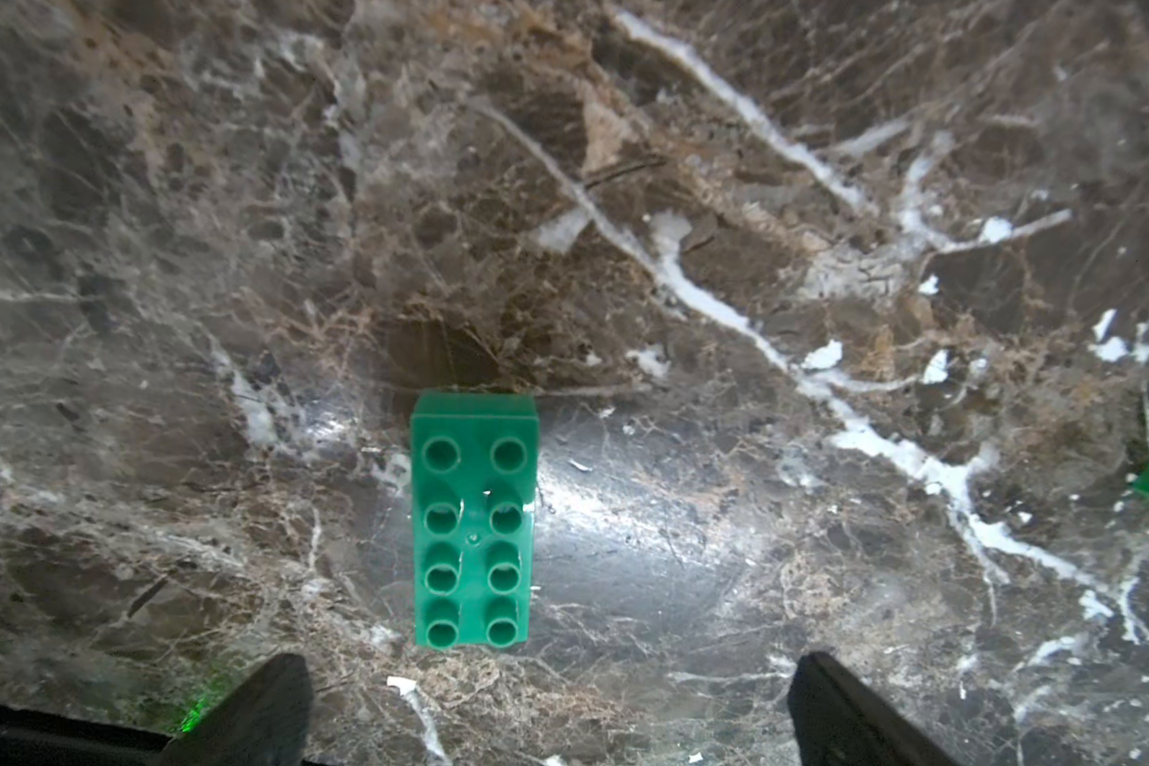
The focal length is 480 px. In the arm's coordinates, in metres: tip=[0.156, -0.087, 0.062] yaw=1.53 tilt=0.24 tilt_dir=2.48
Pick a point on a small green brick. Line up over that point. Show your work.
Small green brick: at (473, 432)
Spot straight below the gripper: (527, 573)
Offset right in the picture: about -0.013 m
Offset up in the picture: about 0.039 m
Picture right, in the arm's axes = (cos(yaw), sin(yaw)) = (cos(1.53), sin(1.53)) = (0.041, 0.999)
Picture up, in the arm's axes = (-sin(yaw), cos(yaw)) = (-0.999, 0.041)
Move = offset right * picture right + offset up * picture up = -0.013 * (0.041, 0.999) + 0.039 * (-0.999, 0.041) = (-0.039, -0.011) m
New position = tip + move = (0.156, -0.087) + (-0.039, -0.011) = (0.117, -0.098) m
Distance to move = sqrt((-0.039)^2 + (-0.011)^2) = 0.041 m
Lined up before moving (within 0.02 m)? 0.041 >= 0.02, so no
